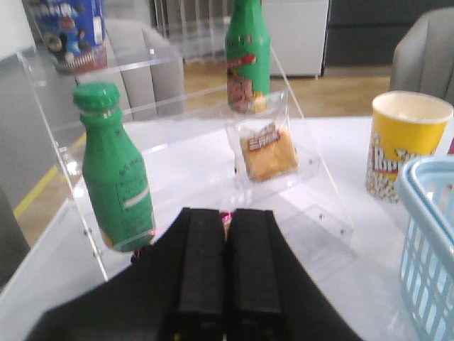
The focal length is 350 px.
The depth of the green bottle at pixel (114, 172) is 0.359 metres.
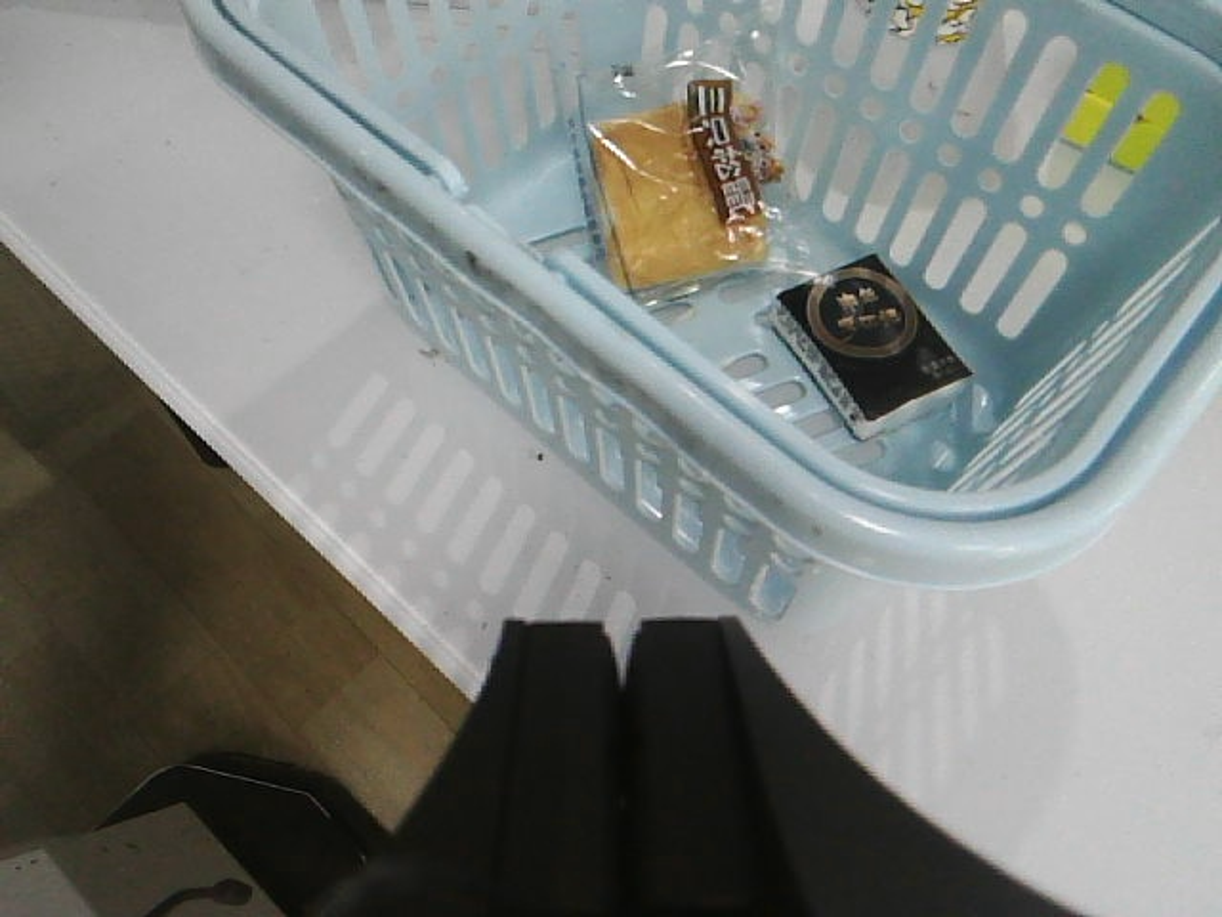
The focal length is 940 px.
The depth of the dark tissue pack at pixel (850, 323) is 0.411 metres.
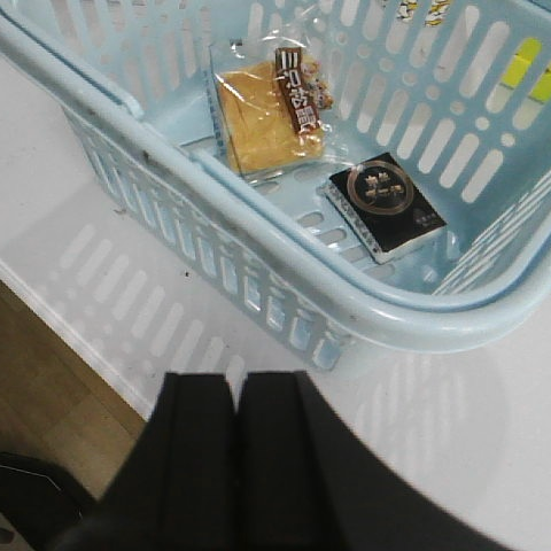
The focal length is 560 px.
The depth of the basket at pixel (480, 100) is 0.357 metres.
